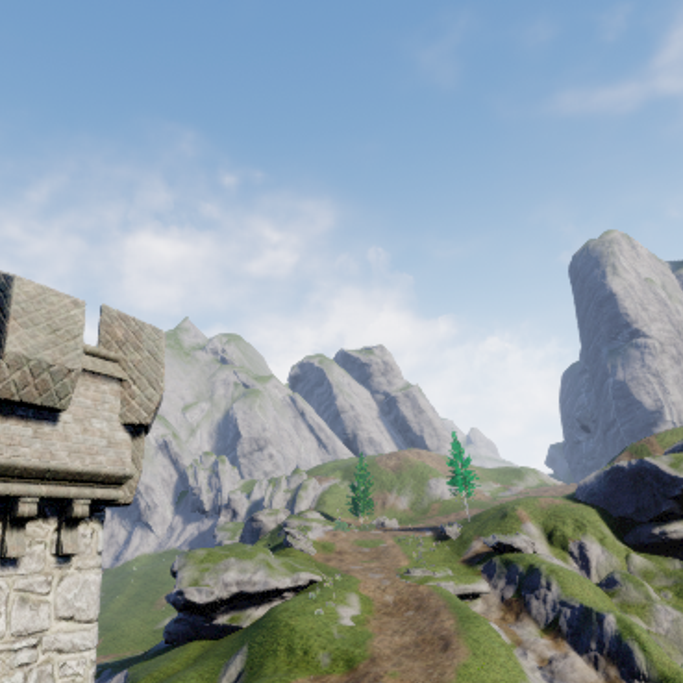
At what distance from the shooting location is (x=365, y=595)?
5088cm

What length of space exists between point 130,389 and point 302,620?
38922 mm

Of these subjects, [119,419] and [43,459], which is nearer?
[43,459]

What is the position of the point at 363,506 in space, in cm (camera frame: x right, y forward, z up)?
(236, 8077, -2187)

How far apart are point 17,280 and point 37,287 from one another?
13.8 inches

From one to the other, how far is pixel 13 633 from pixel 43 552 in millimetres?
1153

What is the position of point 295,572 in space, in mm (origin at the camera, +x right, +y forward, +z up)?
(-4634, 55062, -21146)

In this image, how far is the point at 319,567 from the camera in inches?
2346

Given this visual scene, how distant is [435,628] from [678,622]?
22.4 m

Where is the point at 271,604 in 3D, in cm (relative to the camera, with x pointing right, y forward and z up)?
(-658, 5295, -2316)

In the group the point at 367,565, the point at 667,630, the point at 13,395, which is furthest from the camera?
the point at 367,565

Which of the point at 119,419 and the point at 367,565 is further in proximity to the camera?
the point at 367,565

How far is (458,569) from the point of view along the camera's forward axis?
6072cm

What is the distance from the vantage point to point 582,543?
63187 millimetres

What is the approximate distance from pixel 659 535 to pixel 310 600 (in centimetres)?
3700

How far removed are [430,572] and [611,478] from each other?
2818 centimetres

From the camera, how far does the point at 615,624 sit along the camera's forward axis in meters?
44.0

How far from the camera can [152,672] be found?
4745 centimetres

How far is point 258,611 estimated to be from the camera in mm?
52029

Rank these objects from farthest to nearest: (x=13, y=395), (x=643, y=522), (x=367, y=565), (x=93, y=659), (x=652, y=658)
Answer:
1. (x=643, y=522)
2. (x=367, y=565)
3. (x=652, y=658)
4. (x=93, y=659)
5. (x=13, y=395)

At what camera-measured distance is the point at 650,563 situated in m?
60.4

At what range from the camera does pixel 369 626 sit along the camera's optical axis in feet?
148

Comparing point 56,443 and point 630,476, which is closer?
point 56,443
